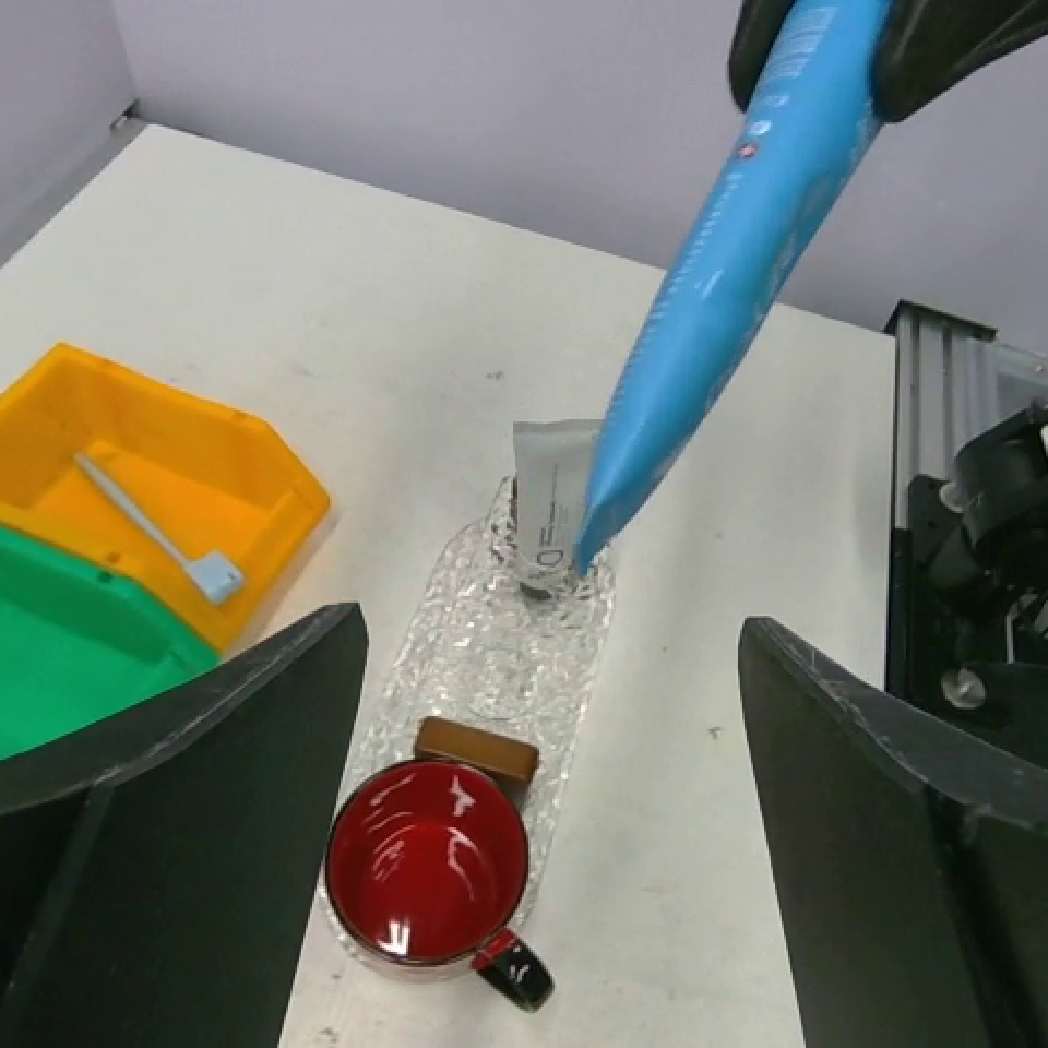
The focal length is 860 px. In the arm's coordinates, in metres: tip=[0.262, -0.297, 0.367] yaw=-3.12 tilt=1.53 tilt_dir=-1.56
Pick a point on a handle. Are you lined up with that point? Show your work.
Handle: at (505, 961)
Going straight down, the gripper lands at: (469, 945)
Offset right in the picture ≈ 0.016 m
Offset up in the picture ≈ -0.004 m
Picture right, in the arm's axes = (cos(yaw), sin(yaw)) = (cos(-3.12), sin(-3.12)) = (-1.000, -0.022)
Picture up, in the arm's axes = (-sin(yaw), cos(yaw)) = (0.022, -1.000)
Move = offset right × picture right + offset up × picture up = 0.016 × (-1.000, -0.022) + (-0.004) × (0.022, -1.000) = (-0.016, 0.004) m
New position = tip + move = (0.262, -0.297) + (-0.016, 0.004) = (0.246, -0.293) m
Length of the move = √((-0.016)² + 0.004²) = 0.016 m
Lined up (within 0.02 m)? 0.016 < 0.02, so yes
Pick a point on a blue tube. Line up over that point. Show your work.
Blue tube: at (811, 125)
Going straight down, the gripper lands at: (469, 945)
Offset right in the picture ≈ 0.041 m
Offset up in the picture ≈ 0.082 m
Picture right, in the arm's axes = (cos(yaw), sin(yaw)) = (cos(-3.12), sin(-3.12)) = (-1.000, -0.022)
Picture up, in the arm's axes = (-sin(yaw), cos(yaw)) = (0.022, -1.000)
Move = offset right × picture right + offset up × picture up = 0.041 × (-1.000, -0.022) + 0.082 × (0.022, -1.000) = (-0.039, -0.083) m
New position = tip + move = (0.262, -0.297) + (-0.039, -0.083) = (0.223, -0.380) m
Length of the move = √((-0.039)² + (-0.083)²) = 0.092 m
Lined up before the move (within 0.02 m)? 0.092 ≥ 0.02, so no
